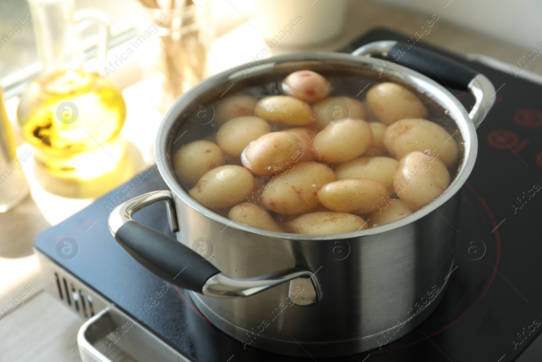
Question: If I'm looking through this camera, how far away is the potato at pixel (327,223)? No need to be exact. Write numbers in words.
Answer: fifty-three centimetres

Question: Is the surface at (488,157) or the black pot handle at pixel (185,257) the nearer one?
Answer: the black pot handle at pixel (185,257)

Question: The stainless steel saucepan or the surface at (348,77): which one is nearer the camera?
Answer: the stainless steel saucepan

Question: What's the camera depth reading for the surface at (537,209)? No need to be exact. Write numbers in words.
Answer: sixty-nine centimetres

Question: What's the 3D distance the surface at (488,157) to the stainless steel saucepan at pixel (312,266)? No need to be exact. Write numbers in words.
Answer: thirty-one centimetres

